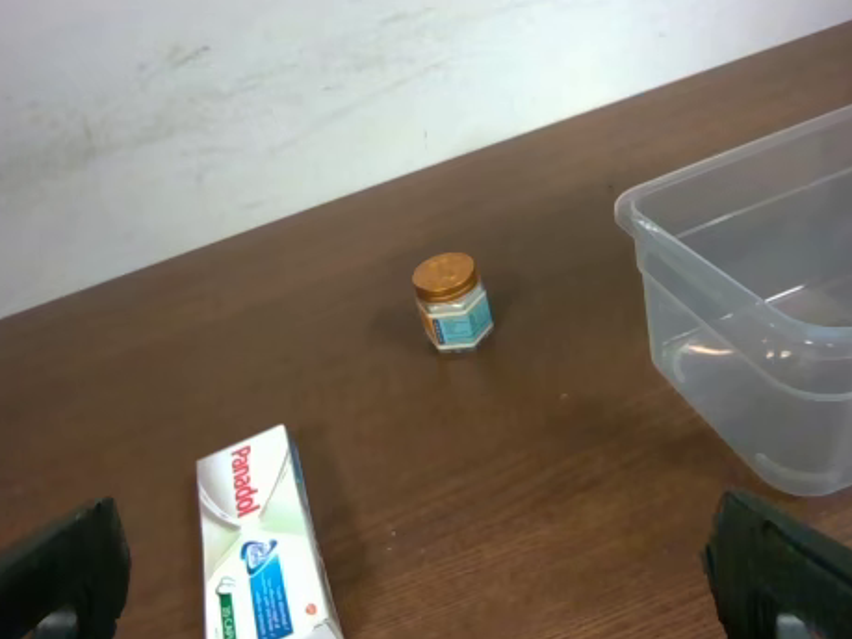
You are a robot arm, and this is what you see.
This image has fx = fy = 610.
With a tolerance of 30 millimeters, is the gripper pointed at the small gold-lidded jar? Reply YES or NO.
NO

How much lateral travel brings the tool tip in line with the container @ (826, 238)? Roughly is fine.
222 millimeters right

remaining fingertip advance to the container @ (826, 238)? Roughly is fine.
243 millimeters

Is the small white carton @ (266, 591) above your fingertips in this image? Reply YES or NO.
NO

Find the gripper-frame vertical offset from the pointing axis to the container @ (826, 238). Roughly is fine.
35 millimeters down

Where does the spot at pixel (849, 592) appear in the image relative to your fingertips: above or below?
below

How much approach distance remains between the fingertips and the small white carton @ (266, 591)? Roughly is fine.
101 millimeters

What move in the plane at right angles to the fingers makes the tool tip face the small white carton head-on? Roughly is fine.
64 millimeters left, 140 millimeters down

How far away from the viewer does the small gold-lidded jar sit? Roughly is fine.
360 millimeters

